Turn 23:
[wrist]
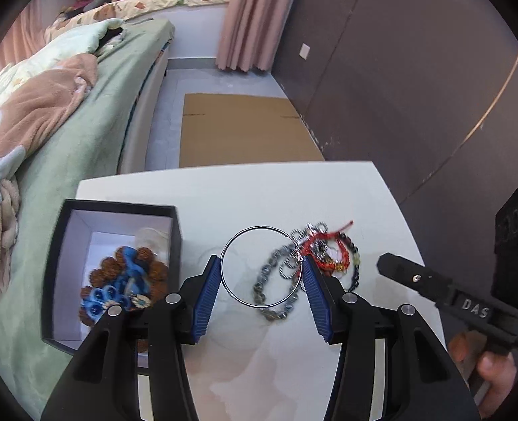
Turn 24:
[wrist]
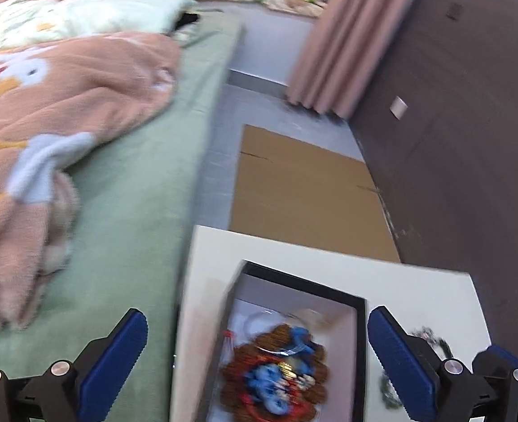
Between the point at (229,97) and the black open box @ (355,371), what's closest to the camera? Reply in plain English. The black open box @ (355,371) sits closer.
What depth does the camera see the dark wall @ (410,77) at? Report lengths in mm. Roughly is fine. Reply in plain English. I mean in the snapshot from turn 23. 437 millimetres, roughly.
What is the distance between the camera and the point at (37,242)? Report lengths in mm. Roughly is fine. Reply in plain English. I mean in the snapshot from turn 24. 169 millimetres from the camera.
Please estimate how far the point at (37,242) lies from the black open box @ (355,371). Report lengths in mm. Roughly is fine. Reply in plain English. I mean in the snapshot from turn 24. 268 millimetres
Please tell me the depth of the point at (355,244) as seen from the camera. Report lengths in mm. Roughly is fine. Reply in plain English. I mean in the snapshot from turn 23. It's roughly 225 millimetres from the lens.
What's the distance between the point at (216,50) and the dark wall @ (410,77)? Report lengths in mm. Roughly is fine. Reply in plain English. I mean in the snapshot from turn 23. About 1377 millimetres apart.
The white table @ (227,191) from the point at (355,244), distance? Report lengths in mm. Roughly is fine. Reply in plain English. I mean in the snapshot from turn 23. roughly 163 millimetres
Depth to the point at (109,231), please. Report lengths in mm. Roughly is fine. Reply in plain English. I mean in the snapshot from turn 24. 238 millimetres from the camera.
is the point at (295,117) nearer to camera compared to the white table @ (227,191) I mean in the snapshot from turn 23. No.
